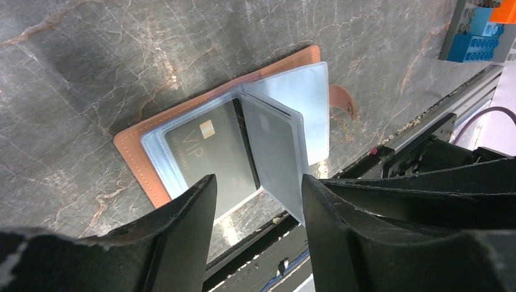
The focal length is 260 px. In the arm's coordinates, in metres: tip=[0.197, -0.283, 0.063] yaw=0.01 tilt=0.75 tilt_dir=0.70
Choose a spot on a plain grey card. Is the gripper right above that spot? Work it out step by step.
Plain grey card: pixel (274, 152)
Where the gripper would land: (219, 150)
Offset right in the image ~ 0.025 m
Offset up in the image ~ 0.004 m
Image right, in the arm's axes = (cos(yaw), sin(yaw)) = (cos(0.01), sin(0.01)) = (1.000, 0.010)
Image up, in the arm's axes = (-sin(yaw), cos(yaw)) = (-0.010, 1.000)
Move = offset right * image right + offset up * image up = 0.025 * (1.000, 0.010) + 0.004 * (-0.010, 1.000) = (0.025, 0.004) m
New position = tip + move = (0.197, -0.283) + (0.025, 0.004) = (0.222, -0.279) m
Length of the move = sqrt(0.025**2 + 0.004**2) = 0.025 m
Lined up (within 0.02 m)? 0.025 >= 0.02, so no
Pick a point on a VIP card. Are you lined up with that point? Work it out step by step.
VIP card: pixel (213, 152)
Where the gripper would land: (219, 150)
Offset right in the image ~ -0.005 m
Offset up in the image ~ 0.000 m
Image right, in the arm's axes = (cos(yaw), sin(yaw)) = (cos(0.01), sin(0.01)) = (1.000, 0.010)
Image up, in the arm's axes = (-sin(yaw), cos(yaw)) = (-0.010, 1.000)
Move = offset right * image right + offset up * image up = -0.005 * (1.000, 0.010) + 0.000 * (-0.010, 1.000) = (-0.005, 0.000) m
New position = tip + move = (0.197, -0.283) + (-0.005, 0.000) = (0.192, -0.283) m
Length of the move = sqrt((-0.005)**2 + 0.000**2) = 0.005 m
Lined up (within 0.02 m)? 0.005 < 0.02, so yes
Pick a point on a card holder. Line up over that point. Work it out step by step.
Card holder: pixel (134, 149)
Where the gripper would land: (219, 150)
Offset right in the image ~ -0.053 m
Offset up in the image ~ 0.015 m
Image right, in the arm's axes = (cos(yaw), sin(yaw)) = (cos(0.01), sin(0.01)) = (1.000, 0.010)
Image up, in the arm's axes = (-sin(yaw), cos(yaw)) = (-0.010, 1.000)
Move = offset right * image right + offset up * image up = -0.053 * (1.000, 0.010) + 0.015 * (-0.010, 1.000) = (-0.053, 0.014) m
New position = tip + move = (0.197, -0.283) + (-0.053, 0.014) = (0.144, -0.269) m
Length of the move = sqrt((-0.053)**2 + 0.014**2) = 0.055 m
Lined up to begin with (within 0.02 m)? 0.055 >= 0.02, so no
